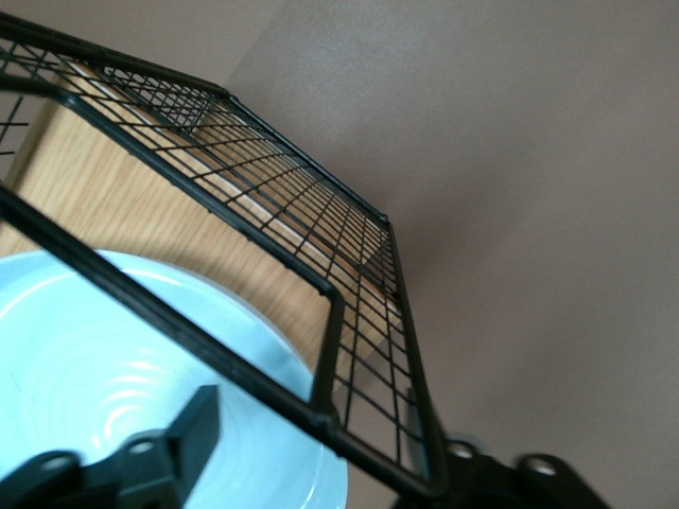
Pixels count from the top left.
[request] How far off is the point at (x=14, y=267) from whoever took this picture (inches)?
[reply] The camera is 5.9 inches from the point at (x=14, y=267).
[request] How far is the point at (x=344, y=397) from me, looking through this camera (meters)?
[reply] Maybe 0.354 meters.
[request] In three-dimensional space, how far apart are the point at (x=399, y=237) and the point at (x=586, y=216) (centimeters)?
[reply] About 13.8 centimeters, straight-line.
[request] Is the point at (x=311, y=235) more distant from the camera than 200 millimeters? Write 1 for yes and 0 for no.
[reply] 0
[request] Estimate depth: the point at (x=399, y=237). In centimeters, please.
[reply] 31.4 centimeters or so.
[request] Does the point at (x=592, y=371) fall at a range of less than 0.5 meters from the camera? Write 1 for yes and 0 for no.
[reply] 1
